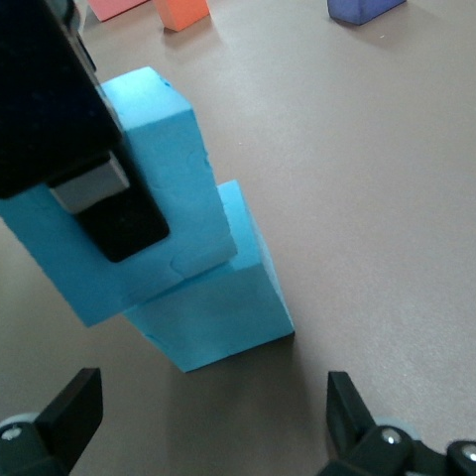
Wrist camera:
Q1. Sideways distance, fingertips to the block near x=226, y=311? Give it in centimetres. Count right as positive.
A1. +0.3

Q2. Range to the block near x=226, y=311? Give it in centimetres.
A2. 17.2

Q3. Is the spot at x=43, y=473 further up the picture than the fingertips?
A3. no

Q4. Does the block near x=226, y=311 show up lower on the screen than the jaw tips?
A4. no

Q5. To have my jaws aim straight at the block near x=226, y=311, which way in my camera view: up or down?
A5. up

